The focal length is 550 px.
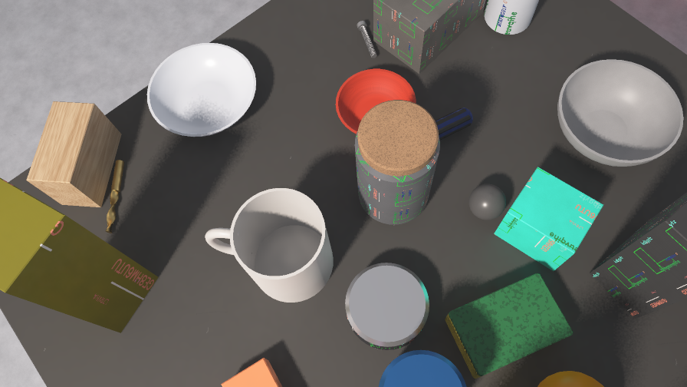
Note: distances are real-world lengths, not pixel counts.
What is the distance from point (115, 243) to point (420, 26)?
42.8 cm

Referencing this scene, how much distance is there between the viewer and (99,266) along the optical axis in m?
0.497

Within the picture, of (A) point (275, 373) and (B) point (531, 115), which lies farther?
(B) point (531, 115)

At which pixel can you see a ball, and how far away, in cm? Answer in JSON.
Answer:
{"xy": [487, 202], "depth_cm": 58.3}

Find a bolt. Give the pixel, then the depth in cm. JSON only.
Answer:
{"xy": [366, 38], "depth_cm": 70.8}

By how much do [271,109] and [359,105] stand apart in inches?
4.32

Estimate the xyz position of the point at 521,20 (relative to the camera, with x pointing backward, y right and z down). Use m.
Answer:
(-0.679, 0.220, -0.215)

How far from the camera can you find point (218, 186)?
649 mm

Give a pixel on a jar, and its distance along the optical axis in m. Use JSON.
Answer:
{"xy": [396, 160], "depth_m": 0.491}

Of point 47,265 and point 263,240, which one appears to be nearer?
point 47,265

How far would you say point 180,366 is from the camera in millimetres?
572

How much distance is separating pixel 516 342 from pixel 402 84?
1.055 ft

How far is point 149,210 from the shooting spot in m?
0.642

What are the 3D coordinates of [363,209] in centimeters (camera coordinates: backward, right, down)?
(-62.1, 2.3, 1.8)

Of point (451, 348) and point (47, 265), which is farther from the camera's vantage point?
point (451, 348)

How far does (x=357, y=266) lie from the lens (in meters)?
0.602

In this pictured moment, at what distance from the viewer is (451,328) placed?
555 millimetres

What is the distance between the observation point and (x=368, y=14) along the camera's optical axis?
73.5 centimetres

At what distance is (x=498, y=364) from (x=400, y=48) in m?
0.386

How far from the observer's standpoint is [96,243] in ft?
1.567
